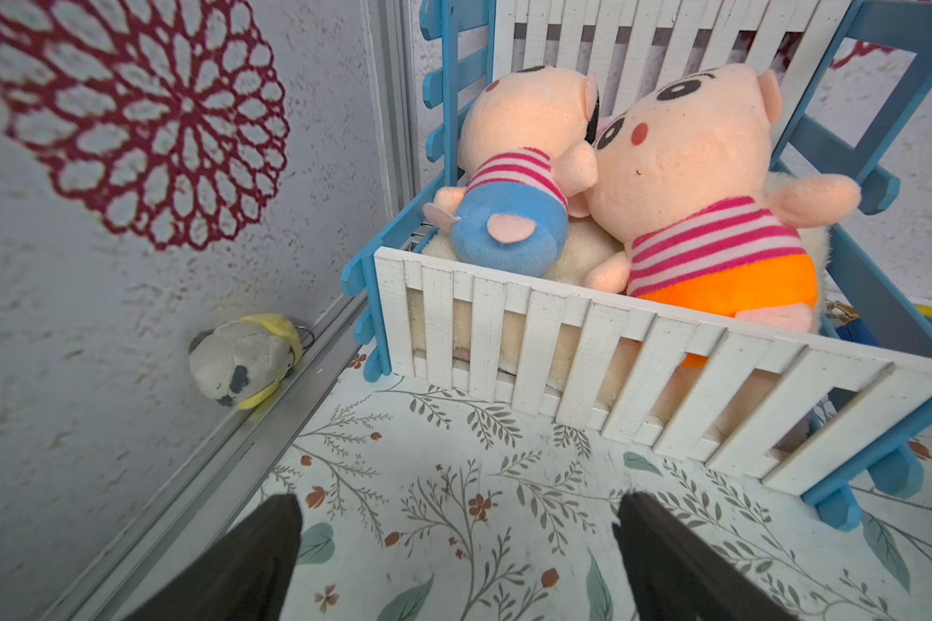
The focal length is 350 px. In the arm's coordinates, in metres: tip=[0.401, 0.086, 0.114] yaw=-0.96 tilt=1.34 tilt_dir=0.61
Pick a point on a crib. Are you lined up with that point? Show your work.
Crib: at (589, 350)
Going straight down, the gripper lands at: (465, 617)
Error right in the picture ≈ 0.069 m
Error up in the picture ≈ 0.102 m
Picture right, in the arm's axes = (cos(yaw), sin(yaw)) = (cos(-0.96), sin(-0.96)) = (0.574, -0.819)
Picture up, in the arm's axes = (-sin(yaw), cos(yaw)) = (0.819, 0.574)
Move = error right × picture right + error up × picture up = 0.069 × (0.574, -0.819) + 0.102 × (0.819, 0.574) = (0.123, 0.002) m
New position = tip + move = (0.401, 0.086) + (0.123, 0.002) = (0.524, 0.088) m
Length of the move = √(0.123² + 0.002²) = 0.123 m
Lined up (within 0.02 m)? 0.123 ≥ 0.02, so no
